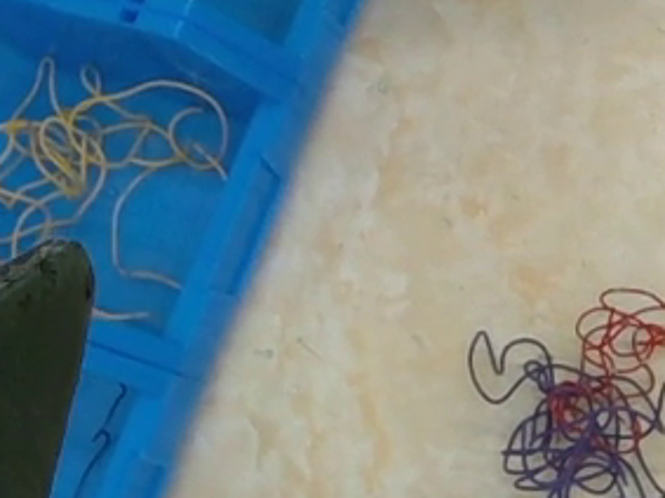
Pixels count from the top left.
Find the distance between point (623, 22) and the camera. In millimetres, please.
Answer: About 511 mm.
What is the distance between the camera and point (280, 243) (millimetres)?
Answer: About 550 mm.
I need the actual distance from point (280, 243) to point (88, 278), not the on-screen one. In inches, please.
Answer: About 15.6 in.
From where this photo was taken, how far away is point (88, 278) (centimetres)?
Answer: About 15.4 cm.
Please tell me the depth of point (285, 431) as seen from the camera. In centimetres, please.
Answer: About 52.3 cm.
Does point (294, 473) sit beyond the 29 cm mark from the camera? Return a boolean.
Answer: True
